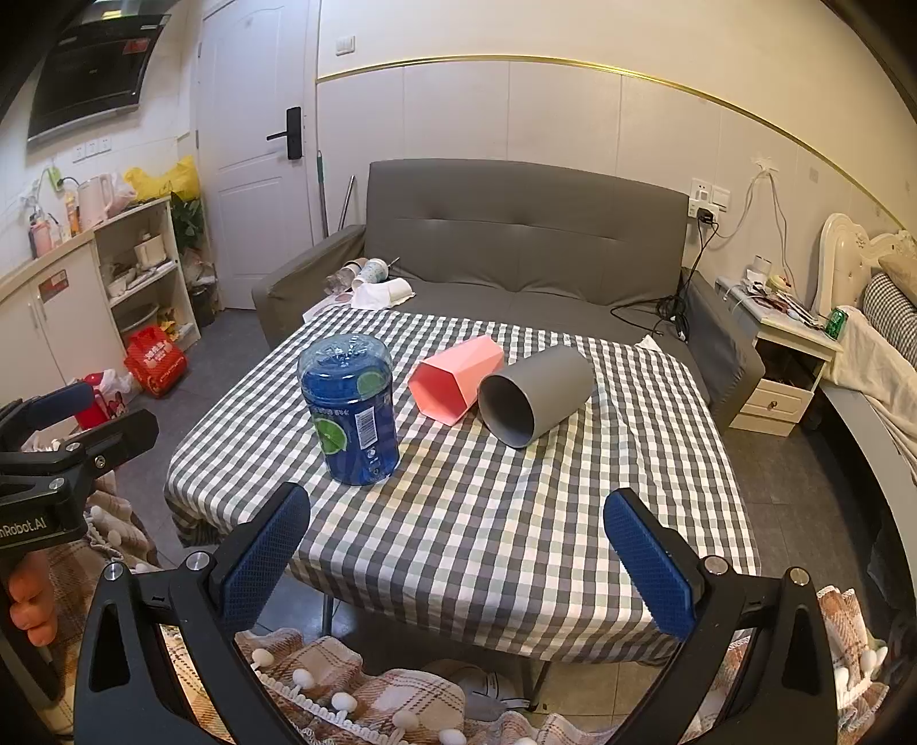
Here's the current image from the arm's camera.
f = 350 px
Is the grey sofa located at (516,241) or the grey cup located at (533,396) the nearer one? The grey cup.
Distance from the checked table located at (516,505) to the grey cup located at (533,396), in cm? 8.8 centimeters.
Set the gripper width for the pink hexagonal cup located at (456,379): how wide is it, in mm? 53 millimeters.
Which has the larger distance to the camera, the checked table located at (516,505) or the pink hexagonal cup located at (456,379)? The pink hexagonal cup.
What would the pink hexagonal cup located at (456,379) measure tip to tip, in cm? 10.7 centimeters.
